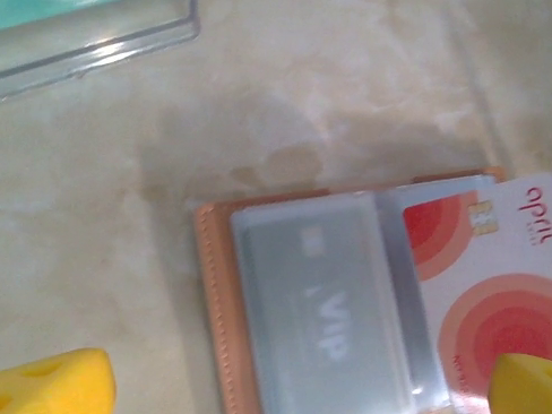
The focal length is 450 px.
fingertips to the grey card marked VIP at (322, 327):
7.8 centimeters.
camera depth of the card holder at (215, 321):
16.5 centimeters.
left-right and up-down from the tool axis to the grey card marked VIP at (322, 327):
Right 0.8 centimeters; down 4.3 centimeters.
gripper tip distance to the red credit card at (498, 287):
9.3 centimeters.
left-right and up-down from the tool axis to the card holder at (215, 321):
Left 3.2 centimeters; down 3.7 centimeters.
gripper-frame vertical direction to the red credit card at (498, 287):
Down.
